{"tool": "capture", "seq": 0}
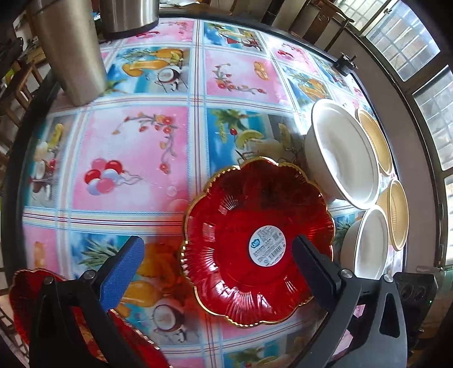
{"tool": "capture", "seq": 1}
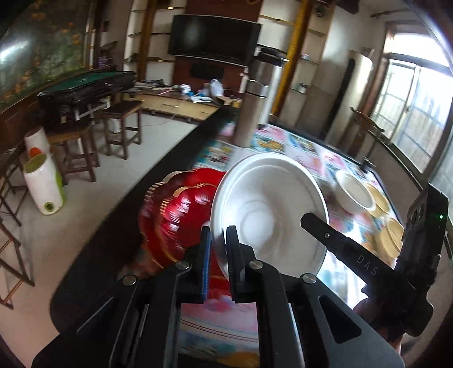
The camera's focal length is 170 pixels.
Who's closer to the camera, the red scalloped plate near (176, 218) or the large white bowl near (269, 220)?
The large white bowl.

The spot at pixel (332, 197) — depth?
Approx. 39.9 centimeters.

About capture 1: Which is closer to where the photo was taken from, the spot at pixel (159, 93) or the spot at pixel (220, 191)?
The spot at pixel (220, 191).

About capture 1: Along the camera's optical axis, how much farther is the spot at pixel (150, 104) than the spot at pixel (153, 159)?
Approx. 69.4 centimeters.

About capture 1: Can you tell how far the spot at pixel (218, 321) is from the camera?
Approx. 16.4 centimeters.

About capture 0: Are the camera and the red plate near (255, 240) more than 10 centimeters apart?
Yes.

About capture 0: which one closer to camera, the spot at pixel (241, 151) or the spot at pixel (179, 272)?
The spot at pixel (179, 272).

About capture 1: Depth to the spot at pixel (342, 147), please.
Approx. 157.9 centimeters.

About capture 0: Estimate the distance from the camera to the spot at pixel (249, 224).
Approx. 17.2 centimeters.

